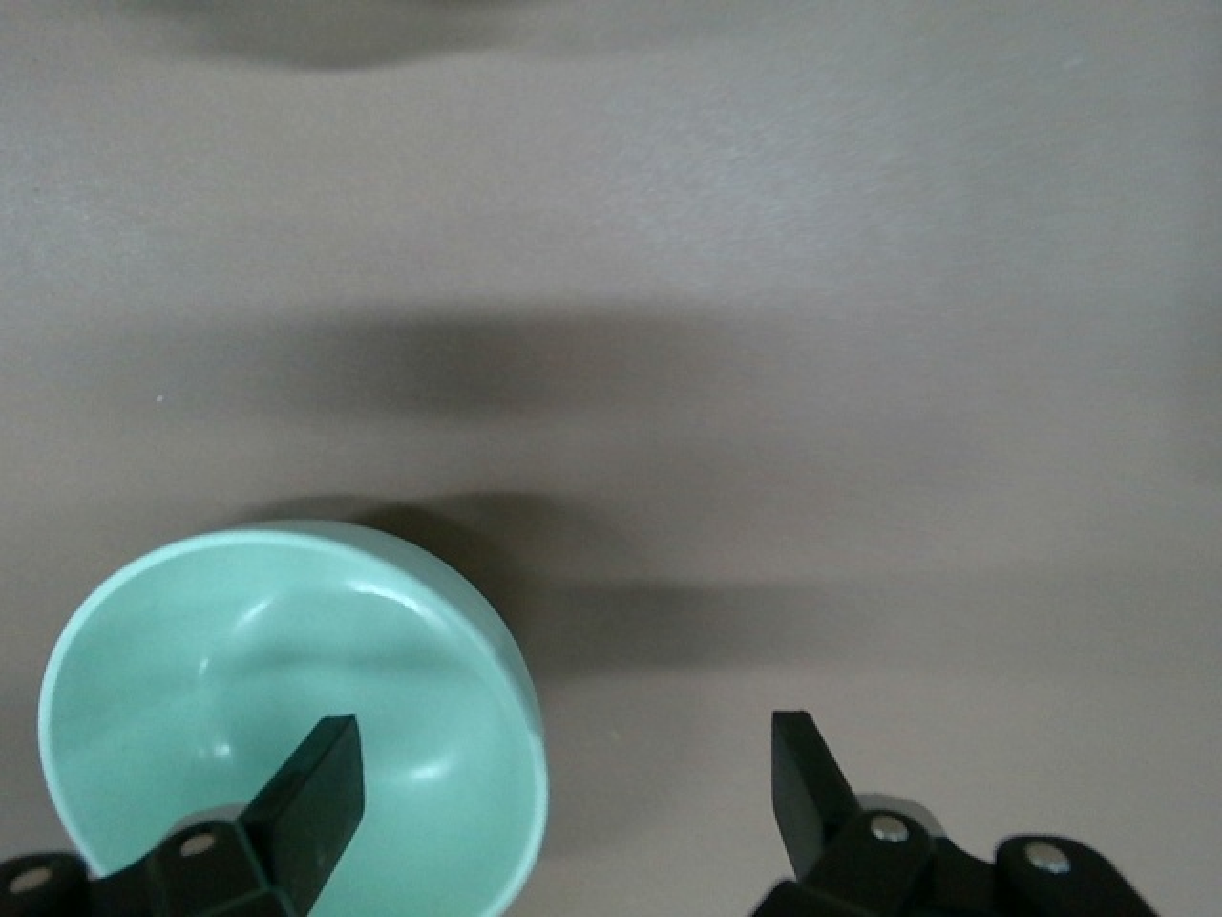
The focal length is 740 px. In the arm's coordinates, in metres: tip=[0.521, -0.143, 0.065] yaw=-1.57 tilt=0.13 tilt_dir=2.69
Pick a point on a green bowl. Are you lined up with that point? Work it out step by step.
Green bowl: at (205, 658)
Going straight down, the gripper lands at: (591, 601)
Offset right in the picture ≈ -0.120 m
Offset up in the picture ≈ -0.015 m
Picture right, in the arm's axes = (cos(yaw), sin(yaw)) = (cos(-1.57), sin(-1.57)) = (0.001, -1.000)
Picture up, in the arm's axes = (-sin(yaw), cos(yaw)) = (1.000, 0.001)
Move = offset right · picture right + offset up · picture up = -0.120 · (0.001, -1.000) + (-0.015) · (1.000, 0.001) = (-0.015, 0.120) m
Target = tip + move = (0.521, -0.143) + (-0.015, 0.120) = (0.506, -0.023) m
Length of the move = √((-0.015)² + 0.120²) = 0.121 m
Lined up (within 0.02 m)? 0.121 ≥ 0.02, so no
